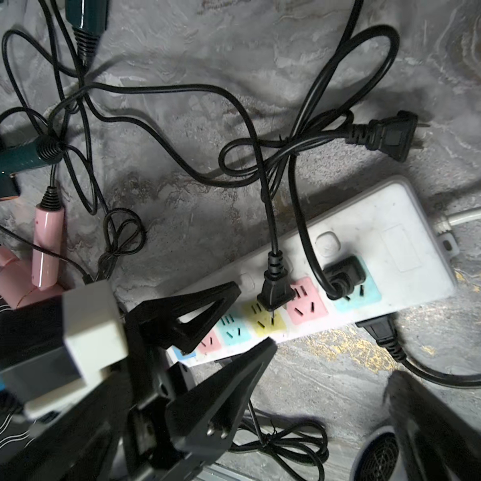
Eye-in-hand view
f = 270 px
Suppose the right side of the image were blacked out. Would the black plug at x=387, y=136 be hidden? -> yes
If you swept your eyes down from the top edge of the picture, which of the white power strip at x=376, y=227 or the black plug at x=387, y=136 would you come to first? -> the black plug
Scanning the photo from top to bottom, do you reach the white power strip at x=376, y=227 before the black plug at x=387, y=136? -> no
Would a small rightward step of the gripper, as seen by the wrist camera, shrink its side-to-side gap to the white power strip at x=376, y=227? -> yes
